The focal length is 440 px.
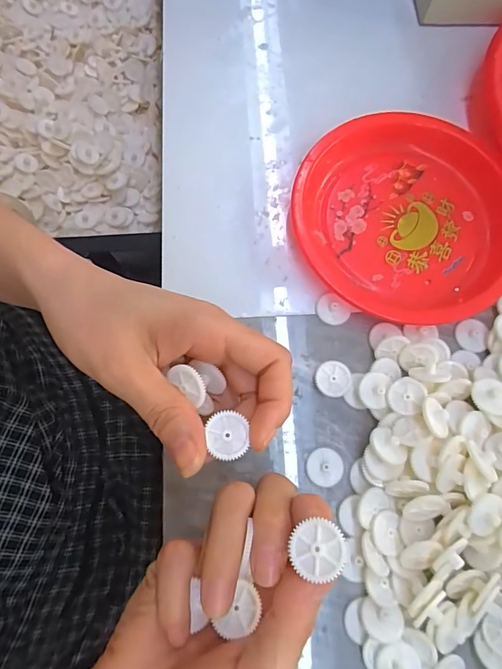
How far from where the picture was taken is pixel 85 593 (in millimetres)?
334

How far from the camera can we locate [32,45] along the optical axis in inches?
19.21

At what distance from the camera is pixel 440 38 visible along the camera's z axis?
0.351 m

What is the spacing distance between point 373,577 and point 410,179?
0.833 feet

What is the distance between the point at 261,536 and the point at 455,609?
125 millimetres

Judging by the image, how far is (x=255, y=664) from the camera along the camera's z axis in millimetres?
165

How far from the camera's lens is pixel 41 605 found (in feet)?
1.010

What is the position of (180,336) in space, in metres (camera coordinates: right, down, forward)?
(-0.032, 0.001, 0.201)

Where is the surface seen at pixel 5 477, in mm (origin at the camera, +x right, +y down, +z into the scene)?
(-151, 87, 275)

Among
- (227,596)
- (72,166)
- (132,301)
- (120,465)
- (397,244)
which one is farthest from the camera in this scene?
(72,166)

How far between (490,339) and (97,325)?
0.232 metres

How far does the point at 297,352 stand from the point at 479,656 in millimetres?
183

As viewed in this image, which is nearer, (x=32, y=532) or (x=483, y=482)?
(x=483, y=482)

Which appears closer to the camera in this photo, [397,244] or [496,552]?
[496,552]

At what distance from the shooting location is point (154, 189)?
455mm

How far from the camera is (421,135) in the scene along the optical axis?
0.302 meters

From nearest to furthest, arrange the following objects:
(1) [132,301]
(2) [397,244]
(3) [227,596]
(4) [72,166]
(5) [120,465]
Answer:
(3) [227,596]
(1) [132,301]
(2) [397,244]
(5) [120,465]
(4) [72,166]

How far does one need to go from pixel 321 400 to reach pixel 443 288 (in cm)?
11.0

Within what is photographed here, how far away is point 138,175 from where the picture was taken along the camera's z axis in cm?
45.4

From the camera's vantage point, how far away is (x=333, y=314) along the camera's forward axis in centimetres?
27.8

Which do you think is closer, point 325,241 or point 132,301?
point 132,301

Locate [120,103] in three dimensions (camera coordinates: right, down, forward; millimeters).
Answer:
(-143, -255, 475)

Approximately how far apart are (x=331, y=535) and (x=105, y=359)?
0.119m
